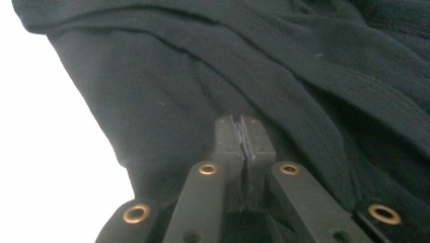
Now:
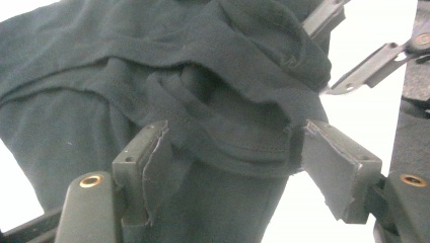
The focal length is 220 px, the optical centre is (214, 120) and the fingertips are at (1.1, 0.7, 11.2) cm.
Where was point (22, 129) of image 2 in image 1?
[98, 70]
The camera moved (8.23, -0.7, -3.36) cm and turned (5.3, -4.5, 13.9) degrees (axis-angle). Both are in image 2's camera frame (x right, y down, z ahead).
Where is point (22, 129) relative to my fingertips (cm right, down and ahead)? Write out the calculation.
Match in image 1: (98, 70)
Lens distortion: small
Corrected for the turn = (98, 70) rotated by (-5.3, 4.5, -13.9) degrees = (115, 118)
Parallax in x = 115 - 22 = 93 px
Pixels from centre = 115 - 214 = -99 px
Depth = (focal length · move right - pixels from centre · move ahead) / parallax = (220 · 8.23 - (-99) · (-3.36)) / 93 = (1810.6 - 332.64) / 93 = 1477.96 / 93 = 15.9 cm
Right of the camera = (x - centre x) · depth / focal length = (22 - 214) · 15.9 / 220 = -13.9 cm
Down from the camera = (y - centre y) · depth / focal length = (129 - 120) · 15.9 / 220 = 0.7 cm
From the fingertips = (right, down, depth) - fingertips = (-13.9, 0.7, 15.9) - (1.1, 0.7, 11.2) = (-15.0, 0.0, 4.7) cm
Between the fingers? no
